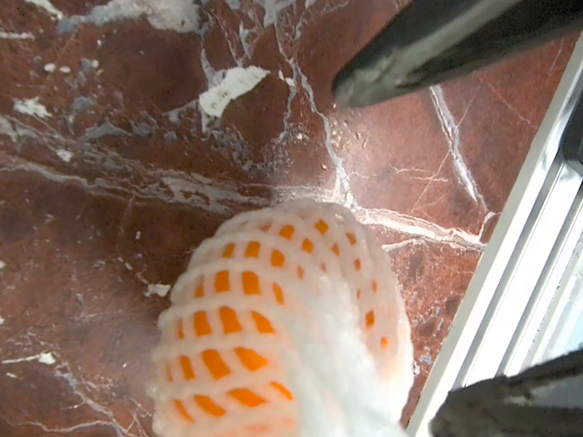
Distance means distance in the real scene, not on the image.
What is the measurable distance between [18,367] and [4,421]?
18mm

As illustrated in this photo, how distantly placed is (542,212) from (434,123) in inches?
3.63

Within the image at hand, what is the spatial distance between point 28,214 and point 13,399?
60mm

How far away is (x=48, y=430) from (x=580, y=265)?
0.279 meters

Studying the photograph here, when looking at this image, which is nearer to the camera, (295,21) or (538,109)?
(295,21)

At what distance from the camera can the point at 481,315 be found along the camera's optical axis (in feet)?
0.744

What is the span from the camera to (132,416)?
16.7 centimetres

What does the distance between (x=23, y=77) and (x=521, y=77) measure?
0.679ft

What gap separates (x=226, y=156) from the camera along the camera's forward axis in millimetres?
162

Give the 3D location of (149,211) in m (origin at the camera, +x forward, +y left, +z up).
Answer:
(0.156, 0.049, 0.002)

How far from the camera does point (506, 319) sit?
234 mm

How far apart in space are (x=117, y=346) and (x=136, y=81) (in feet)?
0.286

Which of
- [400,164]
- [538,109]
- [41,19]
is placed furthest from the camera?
[538,109]

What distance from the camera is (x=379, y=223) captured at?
19.1cm

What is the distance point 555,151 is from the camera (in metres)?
0.222

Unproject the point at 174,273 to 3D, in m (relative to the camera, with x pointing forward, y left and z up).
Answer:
(0.163, 0.043, -0.020)

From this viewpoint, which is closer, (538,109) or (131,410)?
(131,410)

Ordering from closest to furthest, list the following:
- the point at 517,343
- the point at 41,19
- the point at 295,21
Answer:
the point at 41,19, the point at 295,21, the point at 517,343

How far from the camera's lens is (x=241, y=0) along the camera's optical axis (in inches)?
6.07

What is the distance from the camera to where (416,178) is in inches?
7.63

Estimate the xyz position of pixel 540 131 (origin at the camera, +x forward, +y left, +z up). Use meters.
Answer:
(0.218, -0.133, 0.043)

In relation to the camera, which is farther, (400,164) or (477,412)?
(400,164)

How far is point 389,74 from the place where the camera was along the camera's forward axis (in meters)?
0.079
